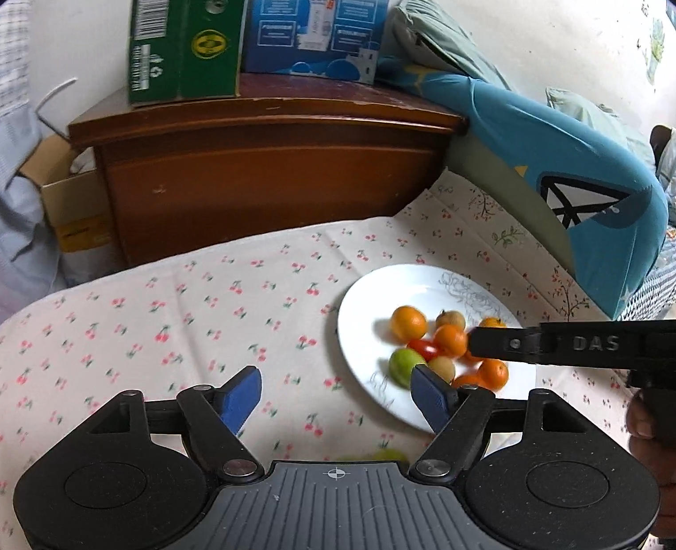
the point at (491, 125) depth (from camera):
365 mm.
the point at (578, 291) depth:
288 mm.
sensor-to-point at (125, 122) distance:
249 mm.
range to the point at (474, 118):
386 mm.
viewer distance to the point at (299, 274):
348 mm.
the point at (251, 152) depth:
342 mm.
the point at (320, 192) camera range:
414 mm.
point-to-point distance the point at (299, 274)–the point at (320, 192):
125 mm.
